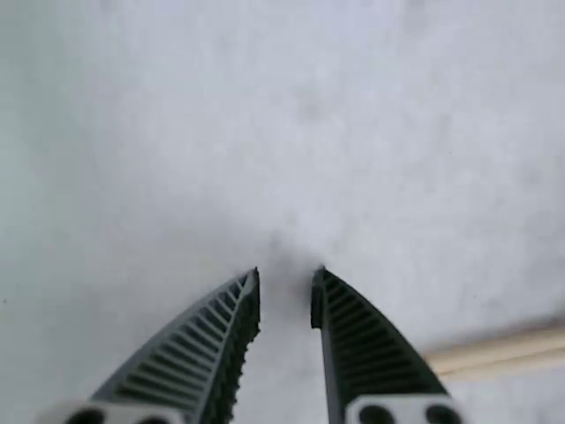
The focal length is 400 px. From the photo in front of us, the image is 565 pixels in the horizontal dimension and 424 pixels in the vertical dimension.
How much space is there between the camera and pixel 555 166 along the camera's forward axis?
0.430 ft

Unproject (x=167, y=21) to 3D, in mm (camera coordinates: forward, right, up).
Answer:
(135, -39, 64)

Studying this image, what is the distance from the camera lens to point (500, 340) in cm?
14.3

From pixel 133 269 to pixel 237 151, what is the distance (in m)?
0.06

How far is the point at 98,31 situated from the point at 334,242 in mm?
109

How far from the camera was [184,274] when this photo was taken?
0.500 ft

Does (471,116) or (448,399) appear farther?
(471,116)

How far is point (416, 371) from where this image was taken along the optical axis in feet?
0.29

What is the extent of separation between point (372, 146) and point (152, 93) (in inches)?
3.10

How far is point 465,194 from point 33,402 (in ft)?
0.63

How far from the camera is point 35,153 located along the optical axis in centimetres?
14.8

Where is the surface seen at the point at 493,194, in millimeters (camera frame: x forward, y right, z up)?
(135, 71, 6)

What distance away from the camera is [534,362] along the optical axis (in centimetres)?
14.0

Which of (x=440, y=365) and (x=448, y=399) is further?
(x=440, y=365)

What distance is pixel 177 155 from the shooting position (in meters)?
0.14

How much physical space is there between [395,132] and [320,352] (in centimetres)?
8.6

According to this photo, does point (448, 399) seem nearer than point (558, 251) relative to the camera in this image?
Yes

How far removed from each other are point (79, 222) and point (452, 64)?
14.3cm

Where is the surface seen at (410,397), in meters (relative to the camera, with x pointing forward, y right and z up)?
(0.079, 0.025, -0.036)

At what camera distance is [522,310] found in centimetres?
14.1

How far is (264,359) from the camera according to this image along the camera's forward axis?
0.16m
